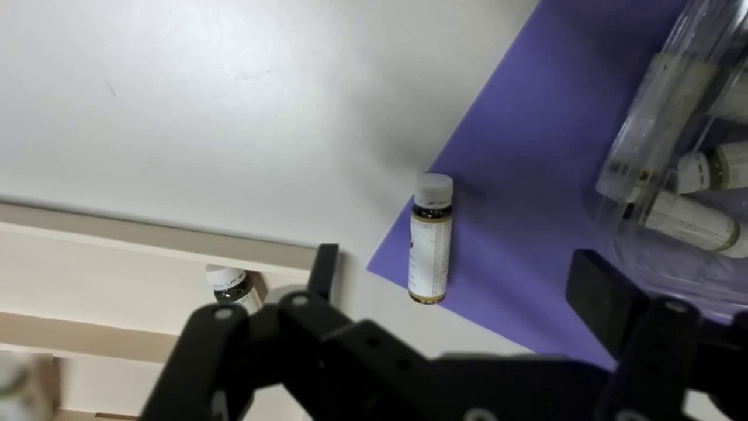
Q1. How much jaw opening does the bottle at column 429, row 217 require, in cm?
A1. roughly 2.2 centimeters

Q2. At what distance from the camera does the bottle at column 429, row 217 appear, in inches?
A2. The depth is 9.4 inches.

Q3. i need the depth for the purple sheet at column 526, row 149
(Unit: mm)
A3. It's 247 millimeters away.

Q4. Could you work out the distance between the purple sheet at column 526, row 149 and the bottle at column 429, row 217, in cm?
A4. 6.9 centimeters or so.

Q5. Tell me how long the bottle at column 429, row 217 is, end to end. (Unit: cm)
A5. Roughly 8.0 centimeters at its longest.

